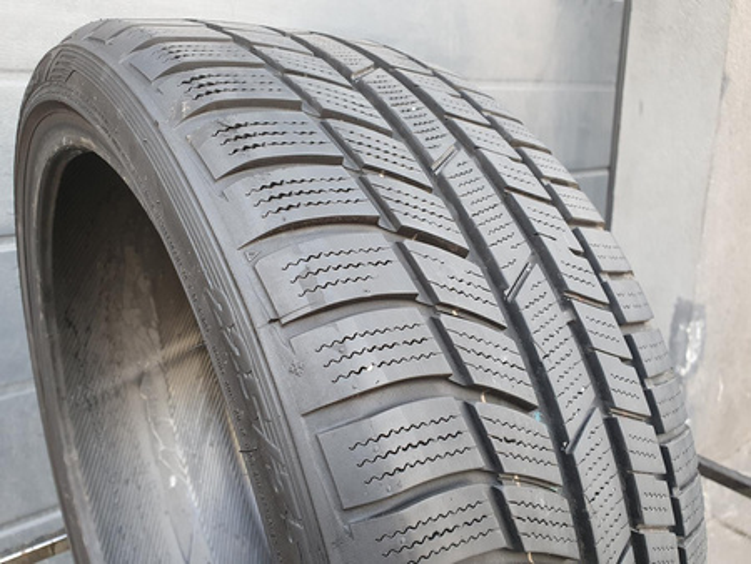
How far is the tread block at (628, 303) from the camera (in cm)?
28.6
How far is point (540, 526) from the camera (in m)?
0.198
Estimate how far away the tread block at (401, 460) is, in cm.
18.4
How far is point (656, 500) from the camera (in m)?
0.244
